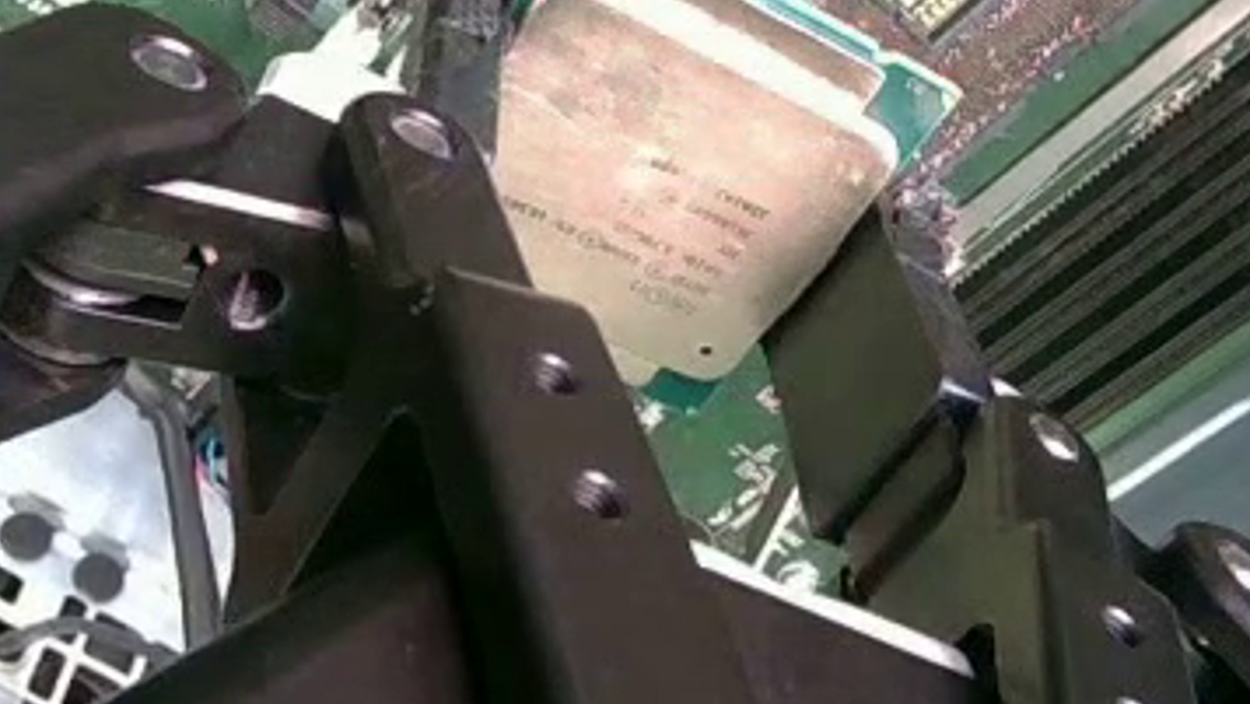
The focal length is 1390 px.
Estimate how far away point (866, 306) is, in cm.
14.1
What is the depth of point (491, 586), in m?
0.074
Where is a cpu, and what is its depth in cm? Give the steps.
Location: (695, 141)
Edges: (502, 73), (831, 252)
Apparent size = sqrt((831 - 502)^2 + (252 - 73)^2) = 375 px
True size ≈ 4.0 cm
Depth = focal length * true size / apparent size = 1390 * 4.0 / 375 = 14.8 cm
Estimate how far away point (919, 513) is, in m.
0.121
